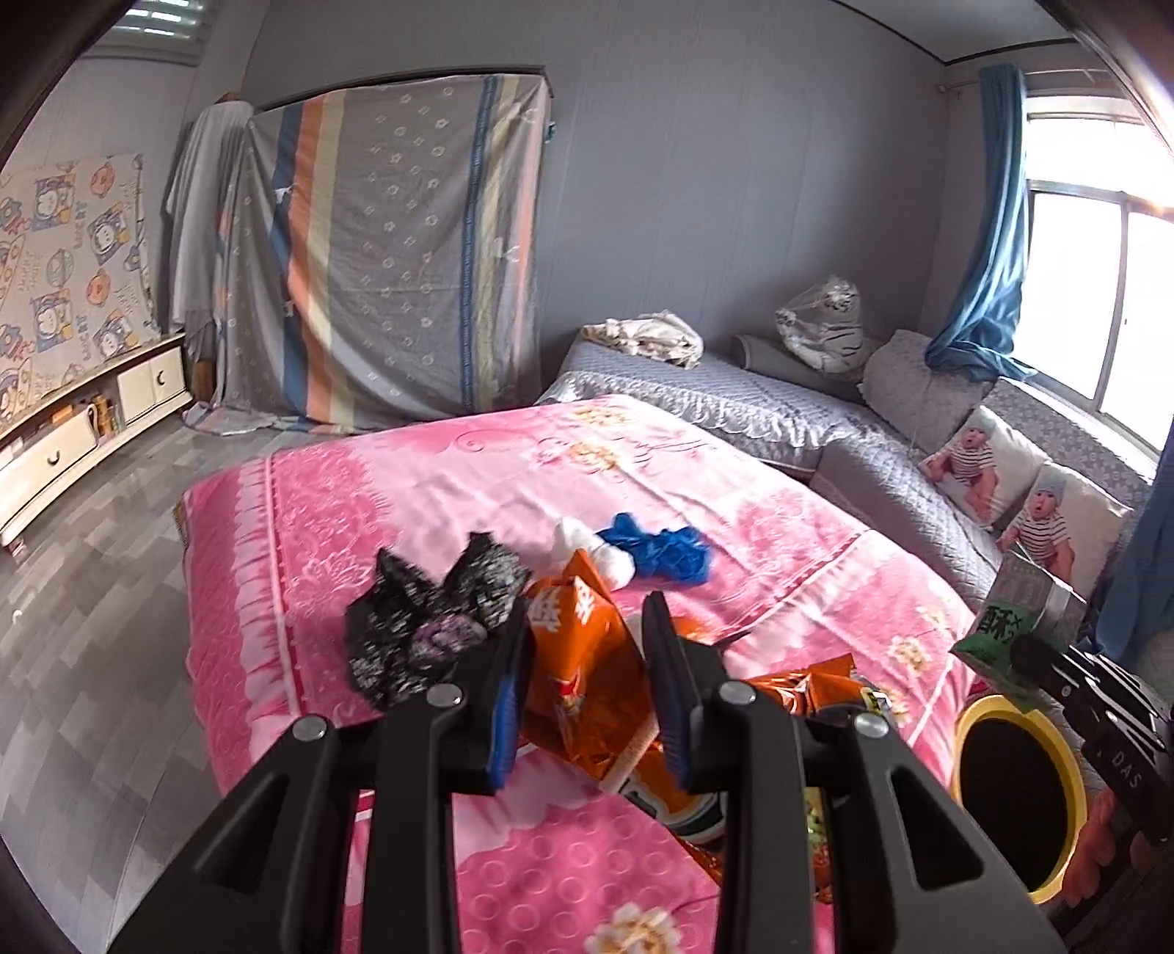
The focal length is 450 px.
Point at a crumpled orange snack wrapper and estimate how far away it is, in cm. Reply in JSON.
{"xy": [580, 660], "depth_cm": 10.5}
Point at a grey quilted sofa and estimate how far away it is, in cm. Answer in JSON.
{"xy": [844, 433], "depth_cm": 143.3}
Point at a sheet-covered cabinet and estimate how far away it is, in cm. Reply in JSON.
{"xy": [389, 257], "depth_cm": 154.8}
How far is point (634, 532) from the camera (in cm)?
42.6
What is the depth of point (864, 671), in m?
0.307
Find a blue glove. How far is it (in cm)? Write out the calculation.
Position in the image: (661, 550)
Endpoints: (599, 538), (711, 561)
Size in the image = sqrt((711 - 599)^2 + (561 - 538)^2) = 114 px
Physical size: about 10.5 cm
Depth = focal length * physical size / size in the image = 450 * 10.5 / 114 = 41.4 cm
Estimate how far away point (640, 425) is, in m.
0.719
